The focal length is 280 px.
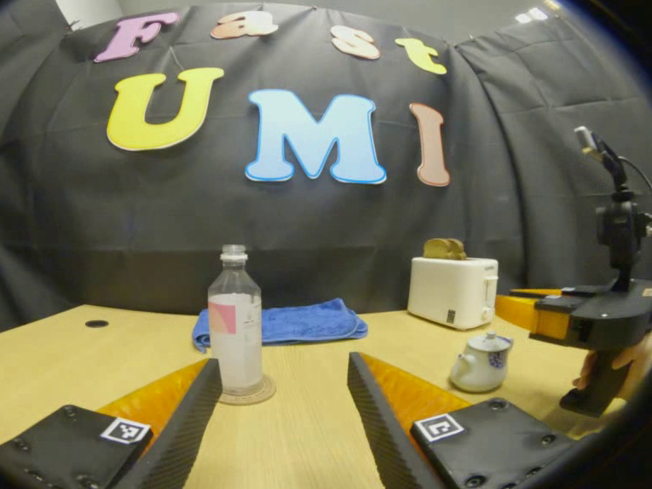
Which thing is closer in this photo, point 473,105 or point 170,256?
point 170,256

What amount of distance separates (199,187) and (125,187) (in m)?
0.21

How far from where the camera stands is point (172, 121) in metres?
0.58

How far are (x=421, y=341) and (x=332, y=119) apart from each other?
2.184 feet

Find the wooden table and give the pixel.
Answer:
(294, 457)

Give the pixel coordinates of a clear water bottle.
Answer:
(234, 330)

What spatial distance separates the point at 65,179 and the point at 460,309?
3.598 feet

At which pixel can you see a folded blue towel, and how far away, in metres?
[285, 325], 0.524 metres

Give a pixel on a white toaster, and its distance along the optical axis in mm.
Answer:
(452, 293), 554 mm

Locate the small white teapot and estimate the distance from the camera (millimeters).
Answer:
[479, 365], 269 millimeters

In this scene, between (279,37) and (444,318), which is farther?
(279,37)

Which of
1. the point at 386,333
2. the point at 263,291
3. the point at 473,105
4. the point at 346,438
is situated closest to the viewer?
the point at 346,438

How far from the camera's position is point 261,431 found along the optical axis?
0.699 ft

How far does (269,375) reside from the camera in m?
0.35

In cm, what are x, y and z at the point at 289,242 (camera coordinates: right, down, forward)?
(-8.9, -0.6, 65.9)

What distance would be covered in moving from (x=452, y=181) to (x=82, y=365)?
3.511 ft

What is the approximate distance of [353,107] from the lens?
0.72m

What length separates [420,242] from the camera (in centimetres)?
77.1

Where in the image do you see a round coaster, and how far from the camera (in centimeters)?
(267,394), 28.9 centimeters

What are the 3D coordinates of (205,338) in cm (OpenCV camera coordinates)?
(-21.3, 19.9, 43.6)

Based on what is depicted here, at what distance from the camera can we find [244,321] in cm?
27.6

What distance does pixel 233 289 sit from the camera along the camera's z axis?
0.27 metres

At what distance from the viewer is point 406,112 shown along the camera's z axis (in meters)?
0.78
